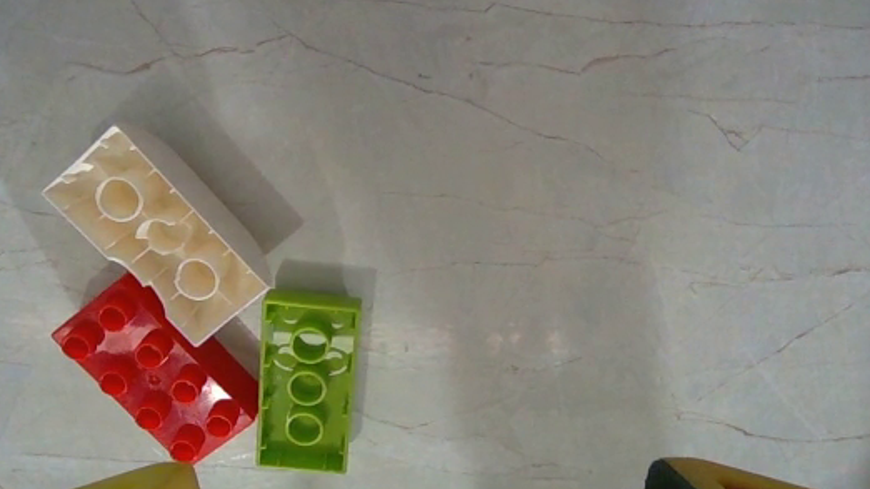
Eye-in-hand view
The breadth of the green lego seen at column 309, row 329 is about 32 millimeters.
